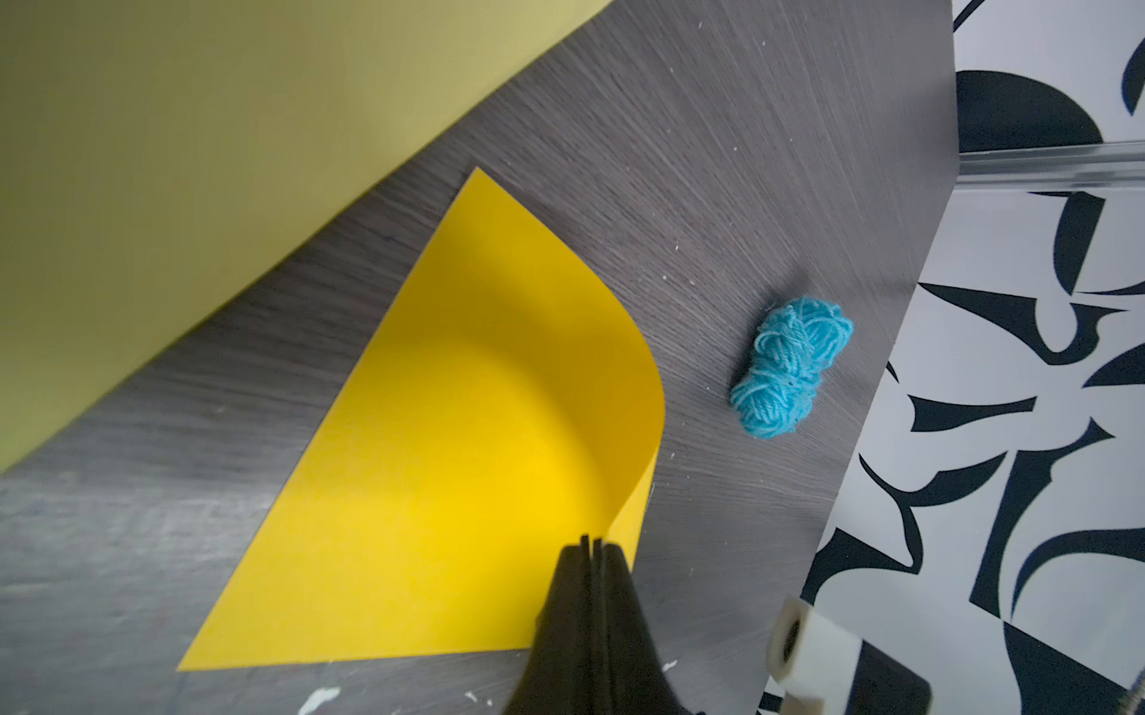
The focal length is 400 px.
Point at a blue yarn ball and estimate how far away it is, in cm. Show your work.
Position in the image: (793, 372)
Edges: (749, 433), (823, 299)
Apparent span = √((823 - 749)² + (433 - 299)²) = 153 px
Actual span ≈ 9.1 cm
Distance from the camera = focal length · actual span / apparent span = 400 · 9.1 / 153 = 23.8 cm
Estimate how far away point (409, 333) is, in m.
0.12
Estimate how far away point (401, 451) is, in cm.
12.3
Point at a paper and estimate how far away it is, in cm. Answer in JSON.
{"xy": [464, 465], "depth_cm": 13.8}
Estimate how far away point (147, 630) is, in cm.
9.5
